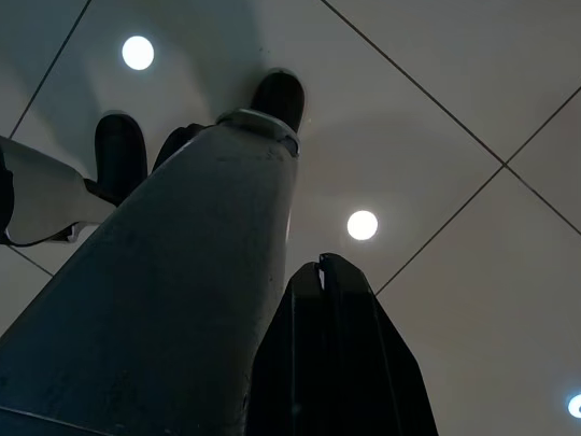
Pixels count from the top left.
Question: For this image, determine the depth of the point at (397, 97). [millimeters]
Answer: 570 mm.

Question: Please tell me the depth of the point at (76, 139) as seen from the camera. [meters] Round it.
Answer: 0.59 m.

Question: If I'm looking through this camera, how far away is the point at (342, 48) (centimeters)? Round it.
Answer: 55 cm.

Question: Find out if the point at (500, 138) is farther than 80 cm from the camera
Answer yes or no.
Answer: No.

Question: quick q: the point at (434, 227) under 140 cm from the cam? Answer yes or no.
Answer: Yes.

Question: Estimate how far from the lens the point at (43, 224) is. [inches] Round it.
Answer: 15 in.

